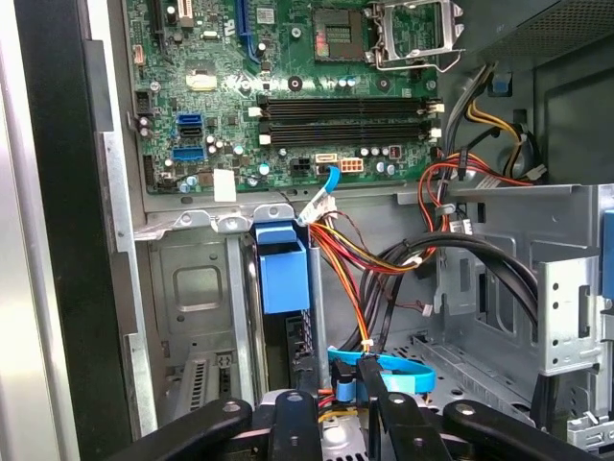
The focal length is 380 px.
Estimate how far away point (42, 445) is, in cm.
29.9
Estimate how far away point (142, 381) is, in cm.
15.0
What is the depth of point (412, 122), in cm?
32.2
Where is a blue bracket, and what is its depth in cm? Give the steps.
Pixel: (282, 254)
Edge pixels: (278, 221), (288, 311)
Size in pixels = √((288 - 278)² + (311 - 221)²) = 91 px
True size ≈ 4.0 cm
Depth = focal length · true size / size in pixels = 380 · 4.0 / 91 = 16.7 cm
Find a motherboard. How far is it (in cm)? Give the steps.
Pixel: (265, 90)
Edge pixels: (133, 97), (436, 84)
Size in pixels = √((436 - 133)² + (97 - 84)²) = 303 px
True size ≈ 24.6 cm
Depth = focal length · true size / size in pixels = 380 · 24.6 / 303 = 30.9 cm
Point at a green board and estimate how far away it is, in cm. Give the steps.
Pixel: (207, 77)
Edge pixels: (150, 96), (436, 96)
Size in pixels = 436 - 150 = 286 px
True size ≈ 23.4 cm
Depth = focal length · true size / size in pixels = 380 · 23.4 / 286 = 31.1 cm
